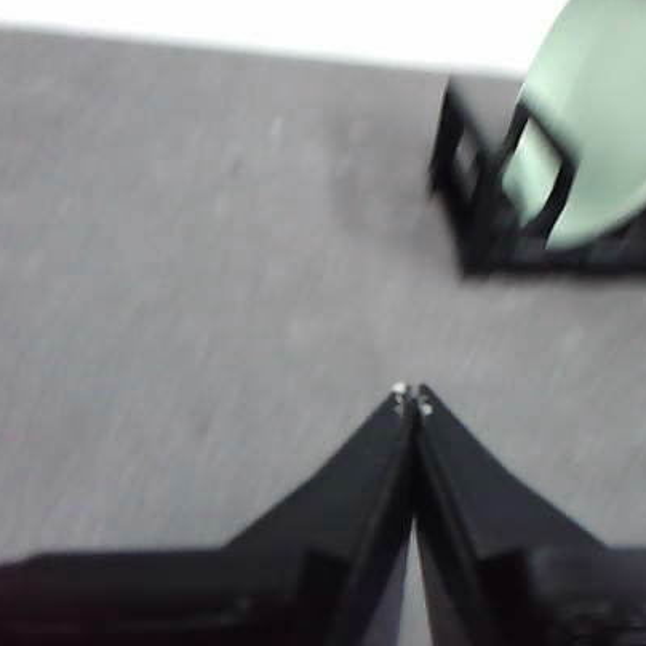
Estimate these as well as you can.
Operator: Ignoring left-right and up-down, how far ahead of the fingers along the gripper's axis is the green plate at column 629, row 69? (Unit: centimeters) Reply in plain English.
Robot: Depth-wise, along the approach, the green plate lies in front of the fingers by 35.6cm.
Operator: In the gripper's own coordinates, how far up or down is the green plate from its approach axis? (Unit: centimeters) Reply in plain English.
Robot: From the hand camera's perspective, the green plate is offset from the gripper centerline by 2.6cm up.
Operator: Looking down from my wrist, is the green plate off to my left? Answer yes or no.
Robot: No.
